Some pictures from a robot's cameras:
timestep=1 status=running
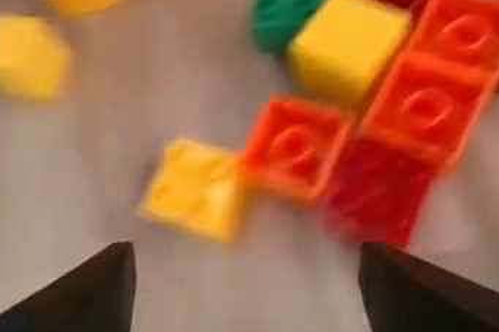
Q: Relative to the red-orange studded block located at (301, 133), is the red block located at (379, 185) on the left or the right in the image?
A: Right
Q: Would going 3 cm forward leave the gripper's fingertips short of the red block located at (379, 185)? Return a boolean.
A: True
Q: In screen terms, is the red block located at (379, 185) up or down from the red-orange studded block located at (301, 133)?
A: Down
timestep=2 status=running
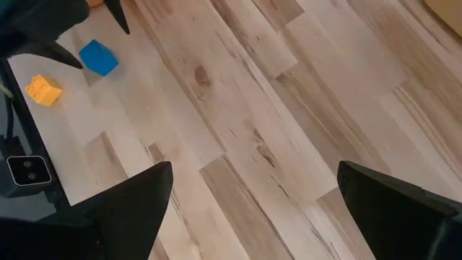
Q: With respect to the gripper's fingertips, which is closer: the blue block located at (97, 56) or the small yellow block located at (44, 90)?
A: The blue block
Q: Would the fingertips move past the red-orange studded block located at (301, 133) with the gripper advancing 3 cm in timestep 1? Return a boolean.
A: False
